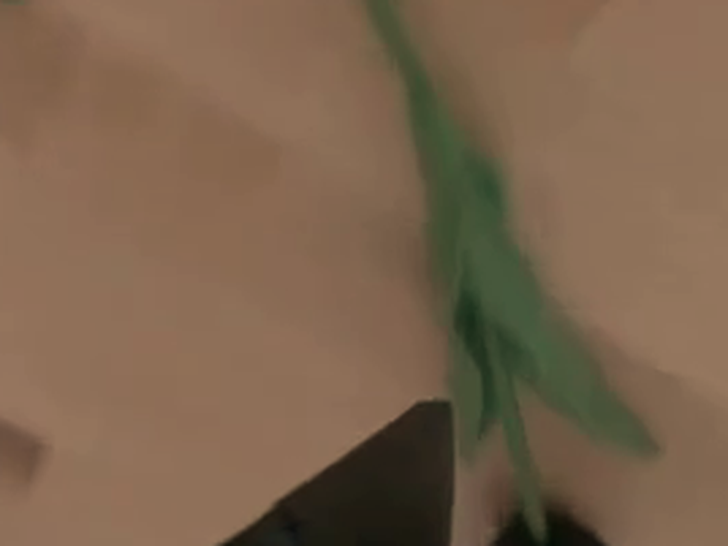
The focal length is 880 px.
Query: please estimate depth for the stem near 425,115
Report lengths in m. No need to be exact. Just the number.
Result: 0.18
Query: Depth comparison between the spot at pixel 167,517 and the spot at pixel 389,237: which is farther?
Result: spot at pixel 167,517
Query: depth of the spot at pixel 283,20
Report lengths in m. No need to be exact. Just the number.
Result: 0.17
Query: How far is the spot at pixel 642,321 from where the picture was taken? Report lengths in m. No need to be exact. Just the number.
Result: 0.20
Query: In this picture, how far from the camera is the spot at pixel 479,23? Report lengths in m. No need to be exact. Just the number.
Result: 0.17
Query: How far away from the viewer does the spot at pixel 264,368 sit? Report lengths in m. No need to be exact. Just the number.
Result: 0.21
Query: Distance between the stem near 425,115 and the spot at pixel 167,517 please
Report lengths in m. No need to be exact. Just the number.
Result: 0.12
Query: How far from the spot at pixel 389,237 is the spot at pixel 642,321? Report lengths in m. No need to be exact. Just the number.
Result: 0.06
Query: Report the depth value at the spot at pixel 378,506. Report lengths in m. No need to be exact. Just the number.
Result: 0.07
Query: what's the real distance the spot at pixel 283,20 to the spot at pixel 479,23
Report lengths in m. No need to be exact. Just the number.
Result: 0.04
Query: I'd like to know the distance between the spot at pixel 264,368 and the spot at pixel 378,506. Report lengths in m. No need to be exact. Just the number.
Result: 0.14
